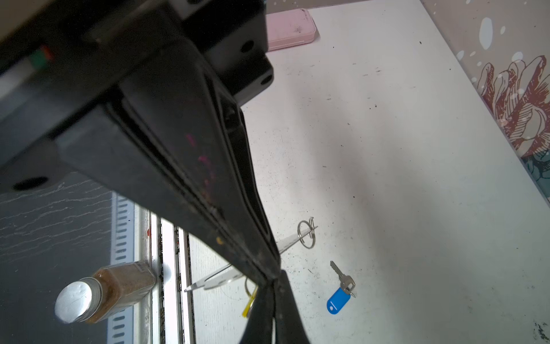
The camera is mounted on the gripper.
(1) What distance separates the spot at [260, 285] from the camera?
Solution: About 7.8 centimeters.
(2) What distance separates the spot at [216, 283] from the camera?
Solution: About 33.6 centimeters.
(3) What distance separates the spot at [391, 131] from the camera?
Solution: About 43.2 centimeters.
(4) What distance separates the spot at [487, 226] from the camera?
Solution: About 37.3 centimeters.
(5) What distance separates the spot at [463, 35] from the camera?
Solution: About 50.8 centimeters.
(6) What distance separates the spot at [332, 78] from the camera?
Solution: About 47.4 centimeters.
